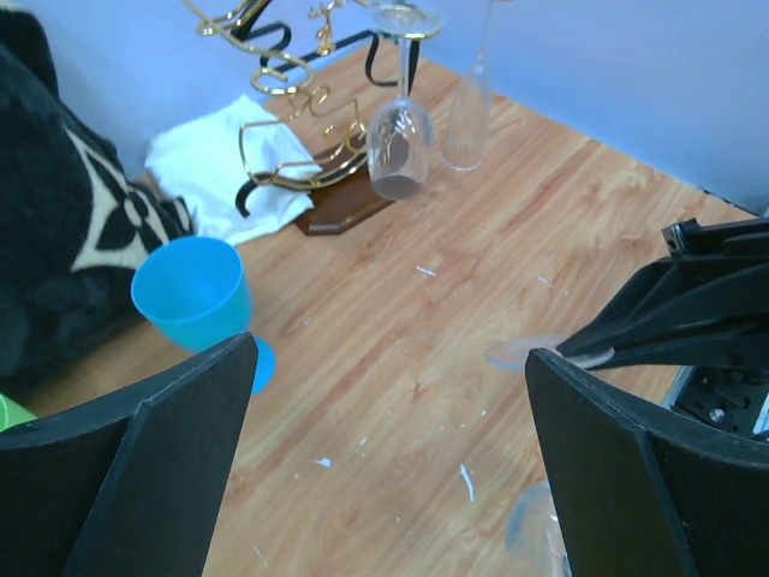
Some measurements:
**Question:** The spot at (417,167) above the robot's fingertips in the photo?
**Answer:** yes

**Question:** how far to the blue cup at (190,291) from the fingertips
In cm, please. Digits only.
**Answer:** 32

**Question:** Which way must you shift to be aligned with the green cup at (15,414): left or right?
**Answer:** left

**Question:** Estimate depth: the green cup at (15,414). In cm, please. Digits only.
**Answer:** 31

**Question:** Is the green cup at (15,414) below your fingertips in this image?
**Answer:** yes

